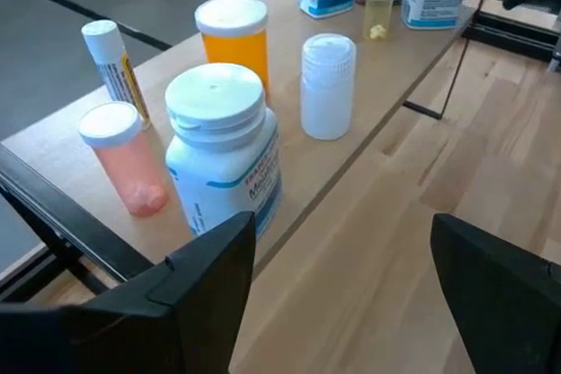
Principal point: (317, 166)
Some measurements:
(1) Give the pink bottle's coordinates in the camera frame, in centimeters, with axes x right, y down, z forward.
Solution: (-9.3, -1.9, 17.1)
